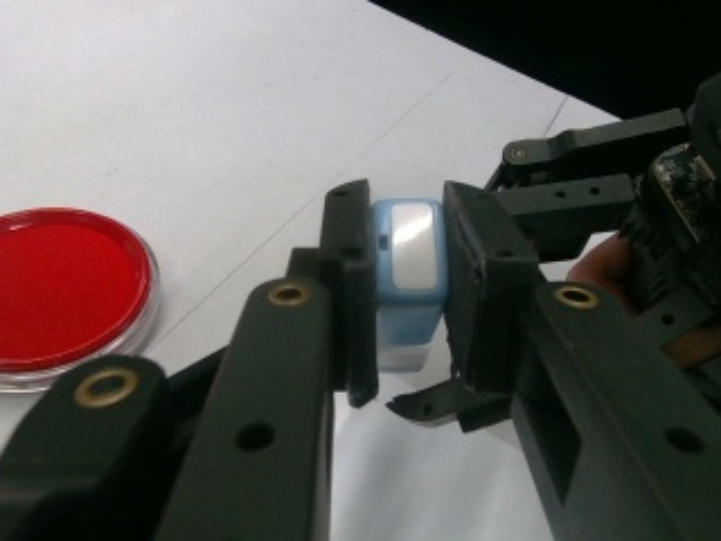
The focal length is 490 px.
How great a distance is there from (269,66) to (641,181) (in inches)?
10.74

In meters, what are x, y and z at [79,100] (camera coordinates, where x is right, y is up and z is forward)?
(-0.157, 0.095, 0.275)

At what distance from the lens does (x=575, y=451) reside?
0.241 ft

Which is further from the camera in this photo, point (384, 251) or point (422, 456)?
point (422, 456)

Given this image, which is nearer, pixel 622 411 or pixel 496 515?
pixel 622 411

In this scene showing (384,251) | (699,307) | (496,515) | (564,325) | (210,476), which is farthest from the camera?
(496,515)

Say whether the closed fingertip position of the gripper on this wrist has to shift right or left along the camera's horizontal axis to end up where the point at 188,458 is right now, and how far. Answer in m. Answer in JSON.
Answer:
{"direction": "left", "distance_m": 0.025}

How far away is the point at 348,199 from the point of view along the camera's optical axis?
0.11m

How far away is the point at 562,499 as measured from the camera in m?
0.07

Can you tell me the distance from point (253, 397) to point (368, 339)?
37mm

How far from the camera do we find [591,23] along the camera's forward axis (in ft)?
1.90

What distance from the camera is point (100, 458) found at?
5.2cm

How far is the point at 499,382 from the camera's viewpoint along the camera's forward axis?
0.304ft

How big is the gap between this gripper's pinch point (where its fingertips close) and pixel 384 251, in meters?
0.002

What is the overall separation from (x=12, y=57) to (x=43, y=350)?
0.686ft

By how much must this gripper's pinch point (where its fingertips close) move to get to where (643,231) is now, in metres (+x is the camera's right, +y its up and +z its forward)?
(0.079, 0.007, 0.039)

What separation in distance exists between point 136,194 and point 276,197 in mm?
68

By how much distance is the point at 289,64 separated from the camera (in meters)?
0.35

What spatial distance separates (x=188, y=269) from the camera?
220 mm

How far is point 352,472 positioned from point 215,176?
0.546ft

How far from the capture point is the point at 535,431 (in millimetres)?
79

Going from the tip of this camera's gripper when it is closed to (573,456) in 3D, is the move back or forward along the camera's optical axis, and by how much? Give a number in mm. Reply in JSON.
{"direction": "back", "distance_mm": 34}

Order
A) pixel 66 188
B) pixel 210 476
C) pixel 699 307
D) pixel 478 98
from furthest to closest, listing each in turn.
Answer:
pixel 478 98 → pixel 66 188 → pixel 699 307 → pixel 210 476

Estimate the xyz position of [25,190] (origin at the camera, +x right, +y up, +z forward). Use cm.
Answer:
(-15.4, 3.7, 22.7)

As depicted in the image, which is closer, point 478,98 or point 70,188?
point 70,188

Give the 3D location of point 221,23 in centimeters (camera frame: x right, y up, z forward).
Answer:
(-10.4, 18.5, 36.7)
